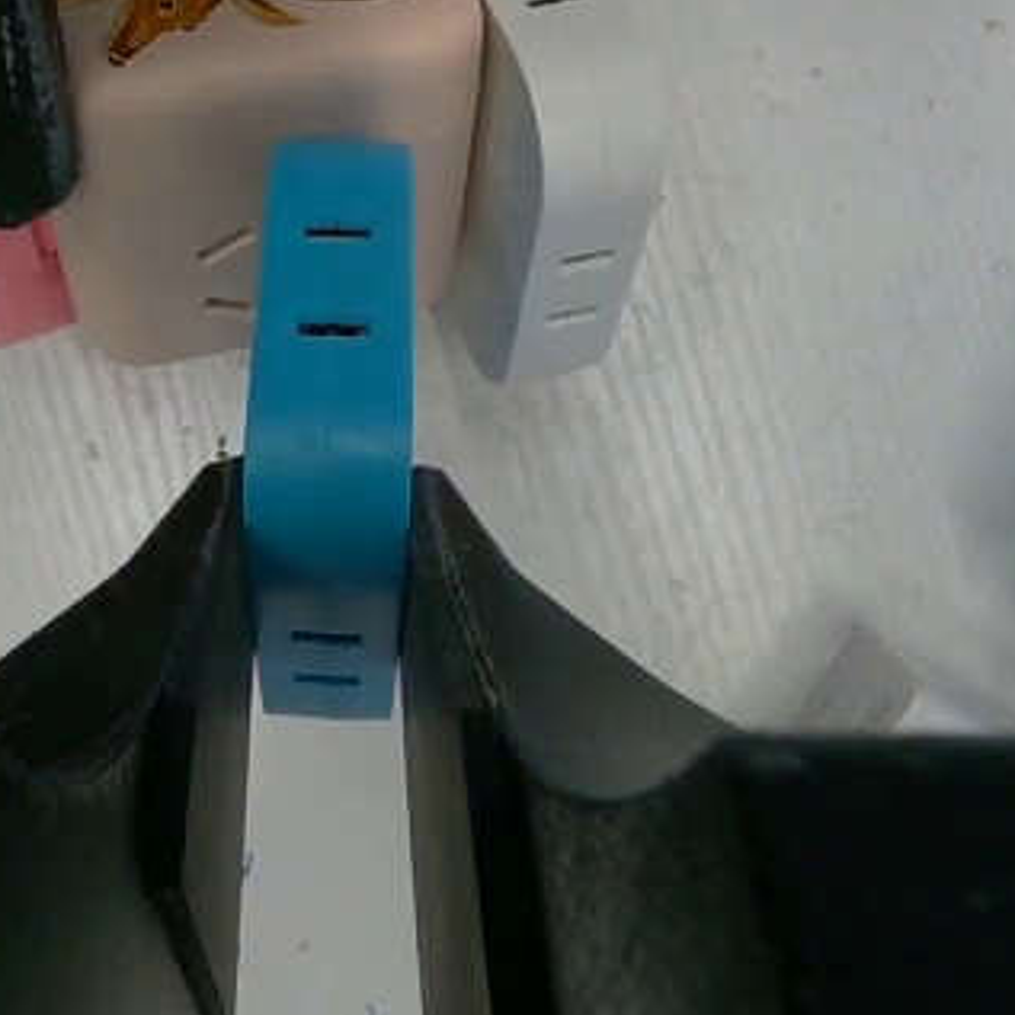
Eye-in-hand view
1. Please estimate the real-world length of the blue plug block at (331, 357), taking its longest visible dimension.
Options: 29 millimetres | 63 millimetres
63 millimetres
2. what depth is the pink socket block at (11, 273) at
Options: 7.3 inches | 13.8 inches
7.3 inches
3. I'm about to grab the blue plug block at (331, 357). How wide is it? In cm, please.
1.6 centimetres
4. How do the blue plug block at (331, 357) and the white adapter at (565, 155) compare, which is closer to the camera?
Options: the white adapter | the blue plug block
the blue plug block
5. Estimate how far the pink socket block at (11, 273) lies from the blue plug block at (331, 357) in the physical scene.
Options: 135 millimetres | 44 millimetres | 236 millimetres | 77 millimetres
77 millimetres
